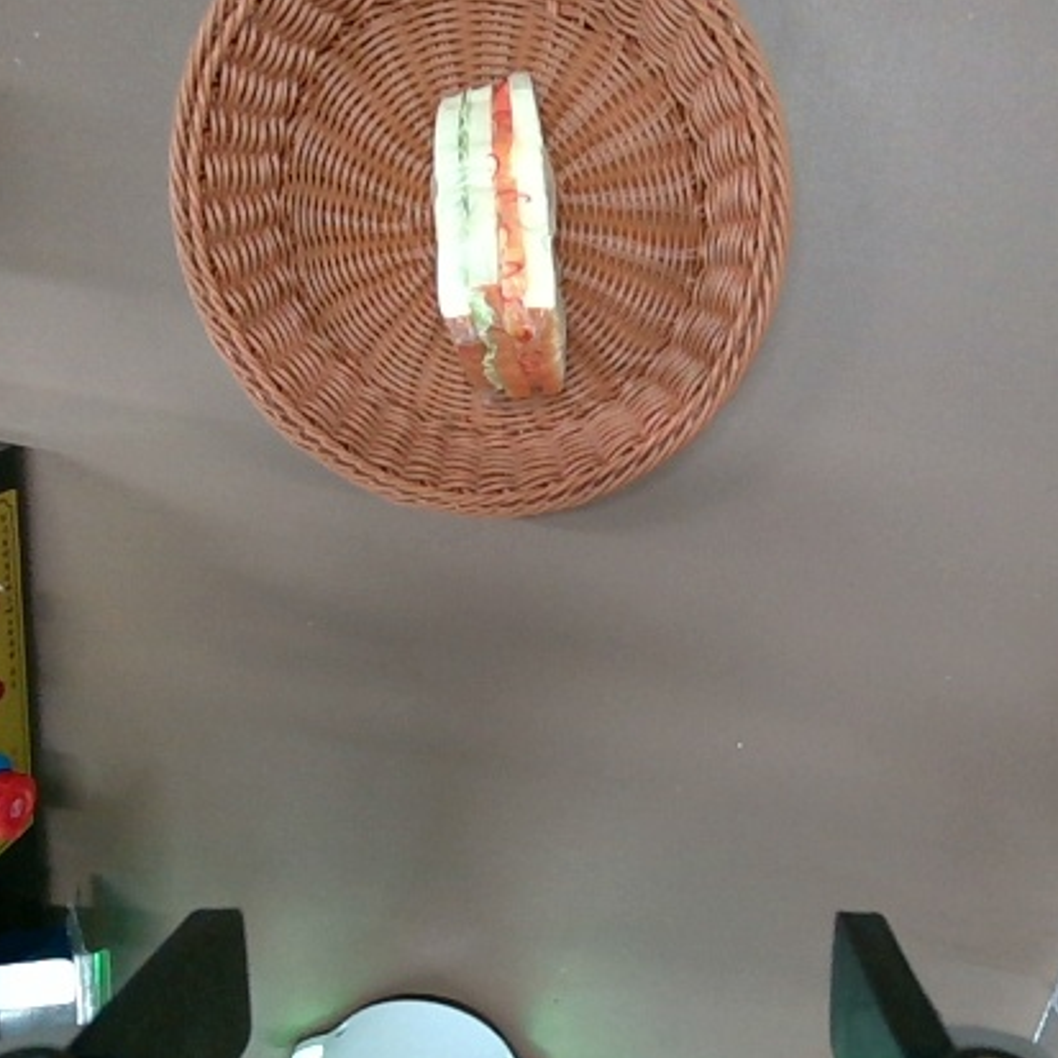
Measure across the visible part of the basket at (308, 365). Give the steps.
Physical span ~ 29.2 cm
Edges: (178, 248), (787, 248)
Span in the image = 787 - 178 = 609 px
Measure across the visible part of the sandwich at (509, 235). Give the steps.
Physical span ~ 5.0 cm
Edges: (437, 241), (555, 232)
Span in the image = sqrt((555 - 437)**2 + (241 - 232)**2) = 118 px
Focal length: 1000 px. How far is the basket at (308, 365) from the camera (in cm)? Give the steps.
Depth = focal length * physical span / span in the image = 1000 * 29.2 / 609 = 47.9 cm
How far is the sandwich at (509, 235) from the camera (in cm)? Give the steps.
Depth = focal length * physical span / span in the image = 1000 * 5.0 / 118 = 42.4 cm
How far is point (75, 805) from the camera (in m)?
0.661
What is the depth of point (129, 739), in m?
0.640
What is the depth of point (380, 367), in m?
0.535
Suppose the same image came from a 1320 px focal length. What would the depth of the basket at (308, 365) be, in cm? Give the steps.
Depth = focal length * physical span / span in the image = 1320 * 29.2 / 609 = 63.3 cm
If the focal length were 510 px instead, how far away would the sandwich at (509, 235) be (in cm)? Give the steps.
Depth = focal length * physical span / span in the image = 510 * 5.0 / 118 = 21.6 cm
